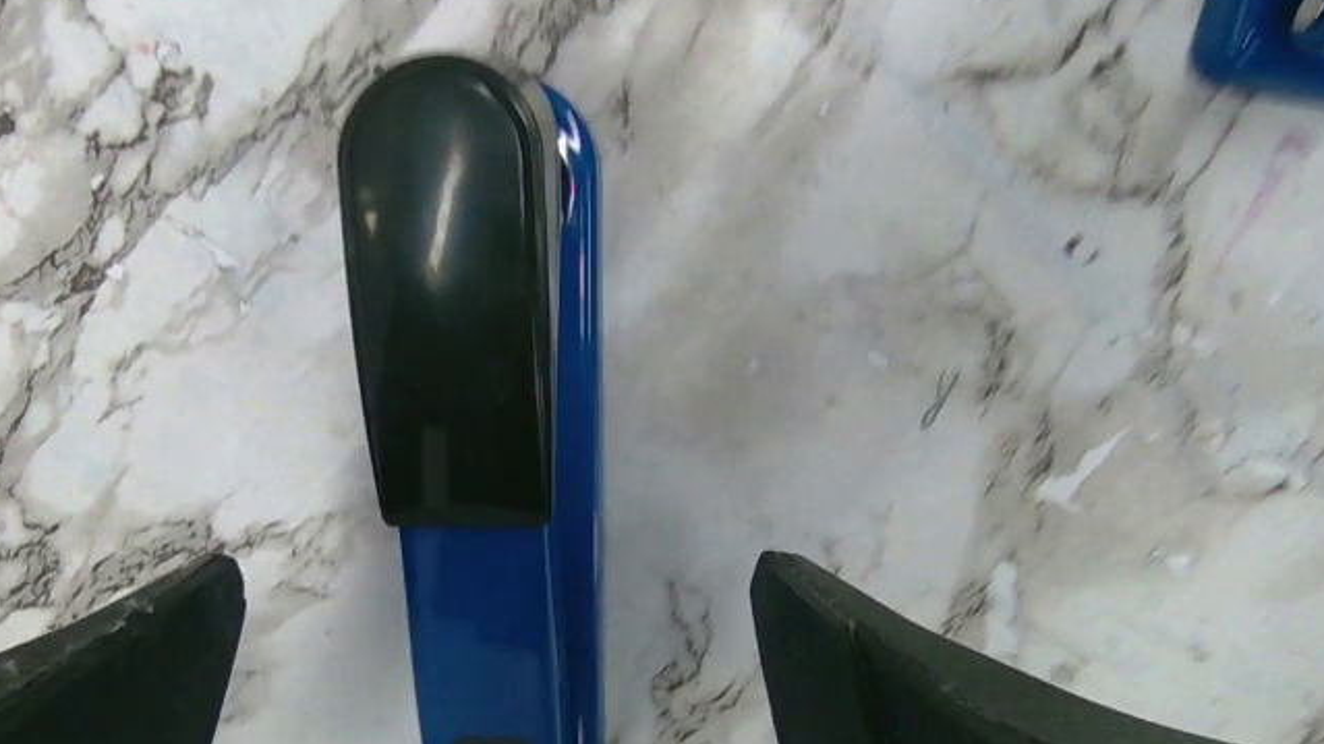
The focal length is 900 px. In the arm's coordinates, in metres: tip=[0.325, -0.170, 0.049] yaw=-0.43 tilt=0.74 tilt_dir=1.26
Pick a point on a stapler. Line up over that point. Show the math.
Stapler: at (467, 170)
Going straight down, the gripper lands at: (501, 573)
Error right in the picture ≈ 0.000 m
Error up in the picture ≈ 0.060 m
Picture right, in the arm's axes = (cos(yaw), sin(yaw)) = (cos(-0.43), sin(-0.43)) = (0.909, -0.417)
Picture up, in the arm's axes = (-sin(yaw), cos(yaw)) = (0.417, 0.909)
Move = error right * picture right + error up * picture up = 0.000 * (0.909, -0.417) + 0.060 * (0.417, 0.909) = (0.025, 0.055) m
New position = tip + move = (0.325, -0.170) + (0.025, 0.055) = (0.350, -0.115) m
Distance to move = sqrt(0.025^2 + 0.055^2) = 0.060 m
Lined up already (within 0.02 m)? 0.060 >= 0.02, so no
